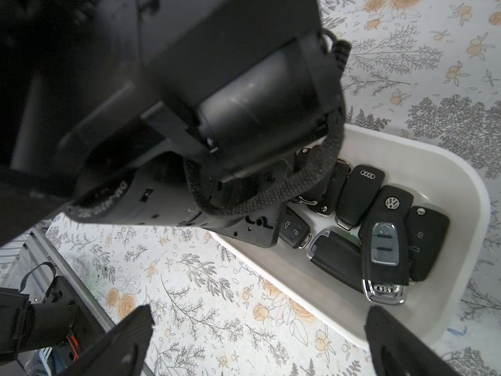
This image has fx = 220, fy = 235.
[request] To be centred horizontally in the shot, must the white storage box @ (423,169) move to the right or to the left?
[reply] left
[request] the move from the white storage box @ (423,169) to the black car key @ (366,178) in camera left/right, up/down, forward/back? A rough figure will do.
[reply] left 36 mm, then down 6 mm, then forward 37 mm
